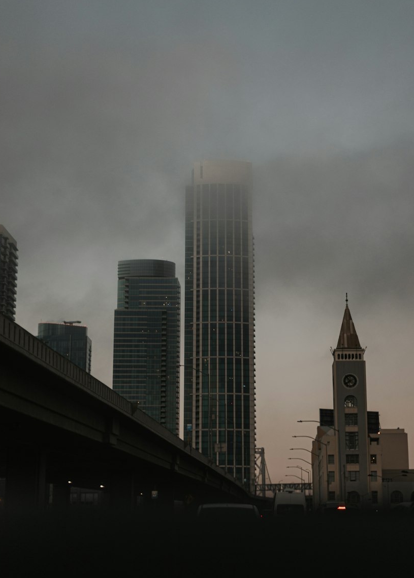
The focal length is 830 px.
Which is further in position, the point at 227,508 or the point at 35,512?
the point at 35,512

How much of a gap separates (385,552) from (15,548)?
7.22 meters

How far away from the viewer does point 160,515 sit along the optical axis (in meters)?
34.7

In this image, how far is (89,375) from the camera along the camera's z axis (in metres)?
43.9

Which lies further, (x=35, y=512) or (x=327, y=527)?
(x=35, y=512)

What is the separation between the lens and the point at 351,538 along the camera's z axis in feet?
67.0

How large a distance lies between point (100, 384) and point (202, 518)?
23148 mm

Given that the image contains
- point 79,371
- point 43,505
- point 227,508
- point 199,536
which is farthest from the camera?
point 43,505

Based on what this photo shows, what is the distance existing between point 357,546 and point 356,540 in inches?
84.3

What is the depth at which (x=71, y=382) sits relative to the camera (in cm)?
3832

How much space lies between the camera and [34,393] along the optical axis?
36.7 m

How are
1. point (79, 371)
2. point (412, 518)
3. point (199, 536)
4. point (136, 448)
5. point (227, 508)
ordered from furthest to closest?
point (136, 448)
point (79, 371)
point (412, 518)
point (227, 508)
point (199, 536)

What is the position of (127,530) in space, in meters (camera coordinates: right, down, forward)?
(-2.18, 6.65, 22.75)

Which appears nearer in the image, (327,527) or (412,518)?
(327,527)

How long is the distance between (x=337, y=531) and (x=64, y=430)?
22467mm

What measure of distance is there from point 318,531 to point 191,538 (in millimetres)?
6262

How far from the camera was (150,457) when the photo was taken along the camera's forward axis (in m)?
65.3

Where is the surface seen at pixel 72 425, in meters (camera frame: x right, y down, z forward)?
(-7.10, 7.20, 43.70)

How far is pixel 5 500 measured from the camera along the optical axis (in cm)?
4908

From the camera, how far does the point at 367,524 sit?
27552 millimetres

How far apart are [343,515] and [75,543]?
22.2 m

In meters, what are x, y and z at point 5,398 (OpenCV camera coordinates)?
(-8.07, 4.40, 33.29)

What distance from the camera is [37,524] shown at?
25.5m
